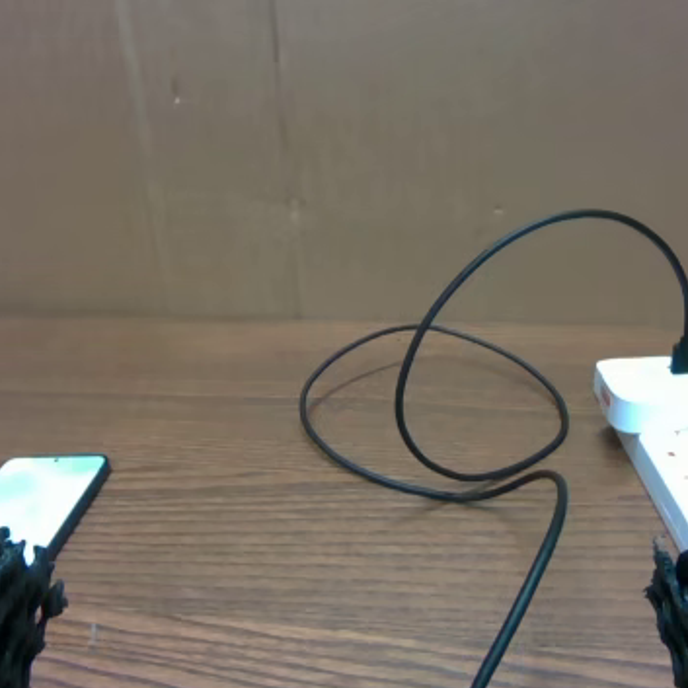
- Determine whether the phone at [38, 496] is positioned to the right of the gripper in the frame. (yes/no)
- No
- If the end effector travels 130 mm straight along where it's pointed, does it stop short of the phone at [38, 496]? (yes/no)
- Yes
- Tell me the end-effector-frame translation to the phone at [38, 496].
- 205 mm left / 177 mm down / 247 mm forward
